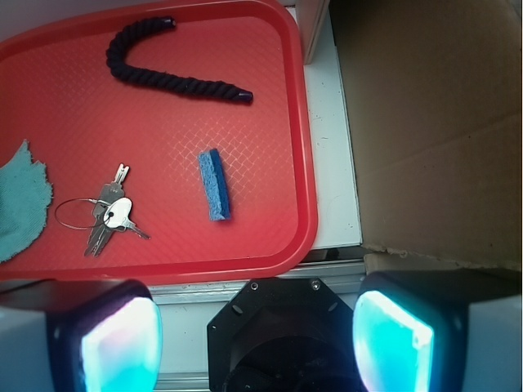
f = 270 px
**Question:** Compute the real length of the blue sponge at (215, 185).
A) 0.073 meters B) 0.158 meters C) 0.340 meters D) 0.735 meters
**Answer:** A

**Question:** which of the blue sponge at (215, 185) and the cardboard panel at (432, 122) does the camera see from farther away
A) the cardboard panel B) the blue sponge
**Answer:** B

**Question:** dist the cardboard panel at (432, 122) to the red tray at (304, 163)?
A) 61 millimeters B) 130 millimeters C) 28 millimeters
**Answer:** B

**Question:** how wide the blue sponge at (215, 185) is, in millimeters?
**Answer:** 23 millimeters

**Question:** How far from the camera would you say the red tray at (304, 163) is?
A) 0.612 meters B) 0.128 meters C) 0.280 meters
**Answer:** C

